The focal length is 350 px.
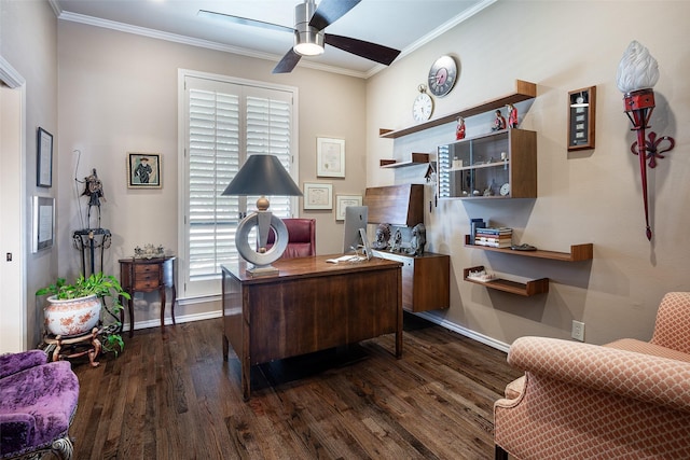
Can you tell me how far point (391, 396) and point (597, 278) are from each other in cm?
165

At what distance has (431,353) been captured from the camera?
3096 mm

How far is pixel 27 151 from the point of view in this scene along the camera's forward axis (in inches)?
103

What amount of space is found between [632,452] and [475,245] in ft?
6.91

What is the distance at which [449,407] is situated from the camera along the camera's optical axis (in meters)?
2.25

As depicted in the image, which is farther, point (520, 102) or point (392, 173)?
point (392, 173)

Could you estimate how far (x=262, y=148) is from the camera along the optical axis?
430cm

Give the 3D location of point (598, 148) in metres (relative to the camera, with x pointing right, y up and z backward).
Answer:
(1.74, 0.56, -2.41)

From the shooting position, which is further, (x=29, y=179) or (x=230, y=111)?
(x=230, y=111)

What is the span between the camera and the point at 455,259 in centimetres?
363

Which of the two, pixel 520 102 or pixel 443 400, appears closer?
pixel 443 400

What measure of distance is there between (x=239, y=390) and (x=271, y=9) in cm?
331

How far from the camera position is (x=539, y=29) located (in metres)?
2.79

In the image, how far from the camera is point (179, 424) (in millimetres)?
2078

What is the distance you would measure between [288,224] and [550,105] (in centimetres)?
240

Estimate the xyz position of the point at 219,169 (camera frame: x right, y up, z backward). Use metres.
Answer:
(-1.45, 0.69, -4.05)

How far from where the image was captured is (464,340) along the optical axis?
11.1 feet

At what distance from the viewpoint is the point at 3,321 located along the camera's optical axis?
2496 mm

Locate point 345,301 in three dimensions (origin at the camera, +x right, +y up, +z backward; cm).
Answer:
(0, -55, -270)

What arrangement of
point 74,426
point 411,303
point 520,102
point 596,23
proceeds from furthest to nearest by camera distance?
point 411,303 → point 520,102 → point 596,23 → point 74,426

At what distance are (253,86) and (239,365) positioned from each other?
3.16 metres

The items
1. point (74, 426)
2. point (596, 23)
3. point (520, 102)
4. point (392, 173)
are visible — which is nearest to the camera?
point (74, 426)

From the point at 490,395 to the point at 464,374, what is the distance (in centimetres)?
33
